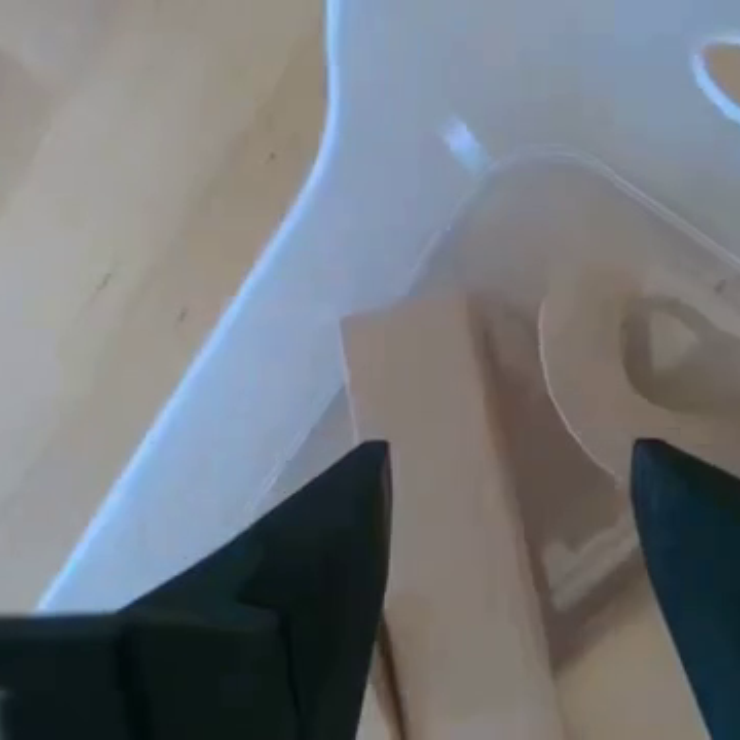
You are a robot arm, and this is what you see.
Left/right offset of the long plank at [440, 512] with respect to the end effector, in cm?
=> 1.2 centimeters left
Robot self-check: advance 1 centimeter in gripper direction; still short of the long plank at [440, 512]?
=> Yes
What is the vertical displacement of the long plank at [440, 512] from the gripper axis in the gripper's own frame, in cm?
=> 2.0 centimeters down
